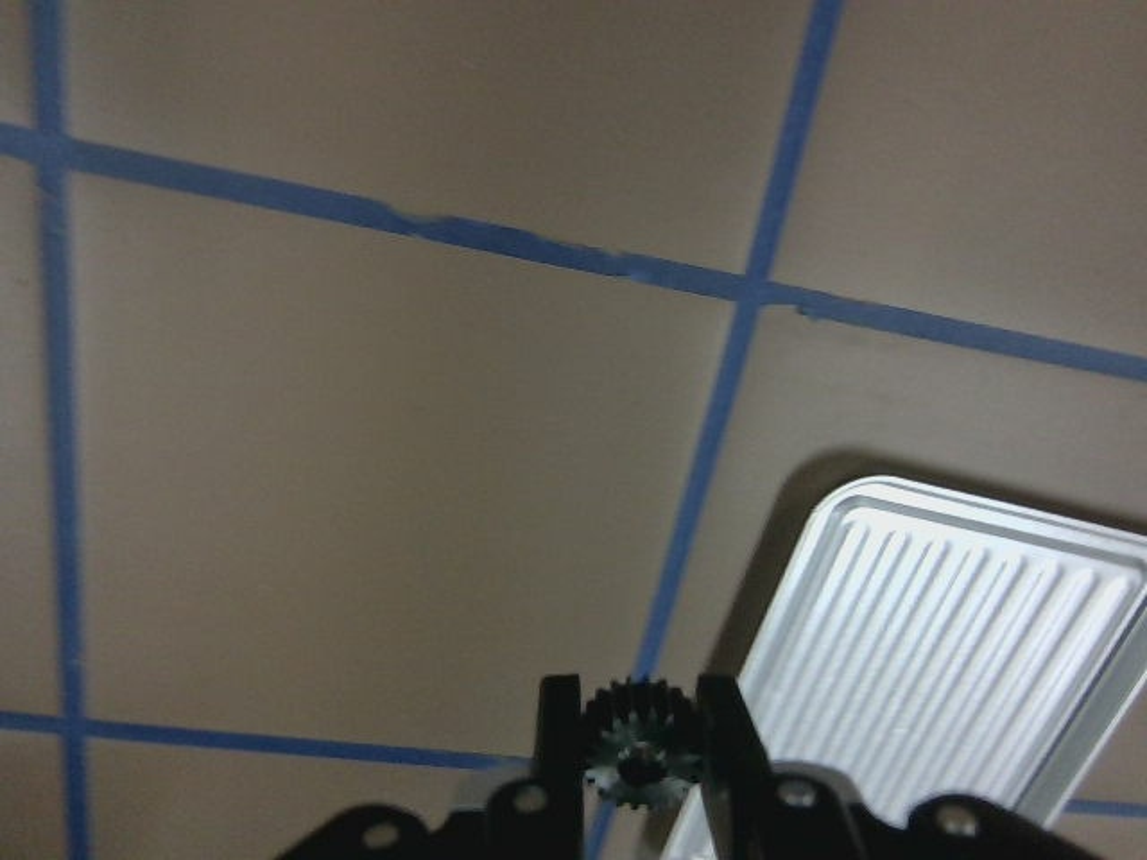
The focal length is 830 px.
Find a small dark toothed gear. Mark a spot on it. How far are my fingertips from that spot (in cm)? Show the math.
Where the fingertips would meet: at (638, 730), depth ≈ 16.0 cm
Small dark toothed gear: at (642, 733), depth ≈ 13.2 cm
Forward = object depth - fingertip depth = 13.2 - 16.0 = -2.8 cm
Right of the fingertips ≈ -0.1 cm
Down from the fingertips ≈ -1.0 cm
Straight-line distance = sqrt(forward^2 + right^2 + down^2) = sqrt((-2.8)^2 + (-0.1)^2 + (-1.0)^2) = 3.0 cm
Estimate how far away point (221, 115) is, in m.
0.274
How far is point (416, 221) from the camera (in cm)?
29.5
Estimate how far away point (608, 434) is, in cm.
33.6
